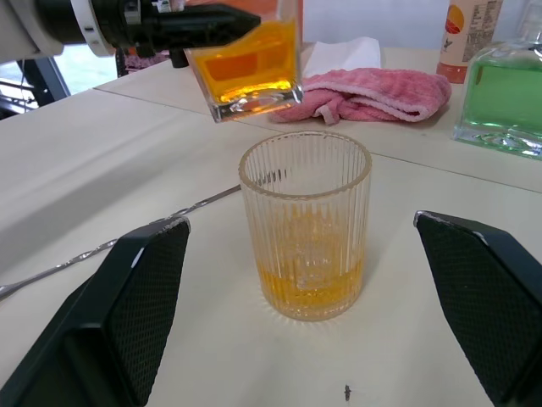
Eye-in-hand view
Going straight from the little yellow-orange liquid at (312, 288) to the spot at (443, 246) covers 0.11 m.
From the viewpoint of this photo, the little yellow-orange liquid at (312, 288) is 0.18 m away.
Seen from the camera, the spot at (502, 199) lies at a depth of 0.28 m.
